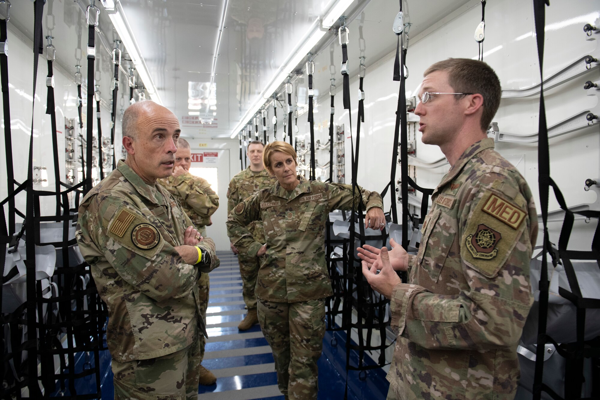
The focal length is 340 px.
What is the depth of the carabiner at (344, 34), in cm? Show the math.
Edges: (343, 25), (343, 44)
Real size ≈ 13.1 cm
Apparent size = 44 − 25 = 19 px
Distance from the camera = focal length × real size ÷ apparent size = 340 × 13.1 ÷ 19 = 234.4 cm
